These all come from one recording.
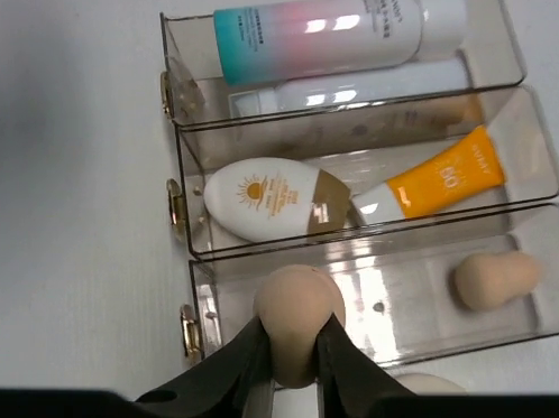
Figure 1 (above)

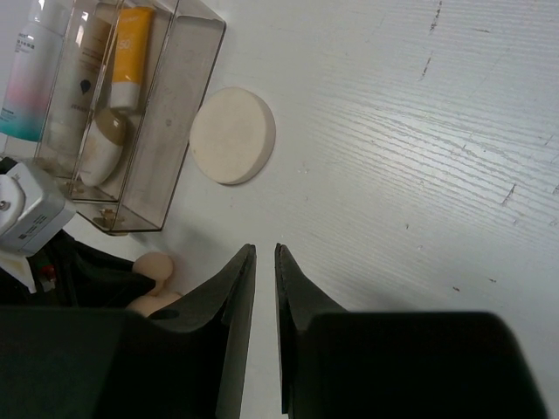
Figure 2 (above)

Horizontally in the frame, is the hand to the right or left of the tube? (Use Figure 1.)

Left.

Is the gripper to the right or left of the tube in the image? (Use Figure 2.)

Right.

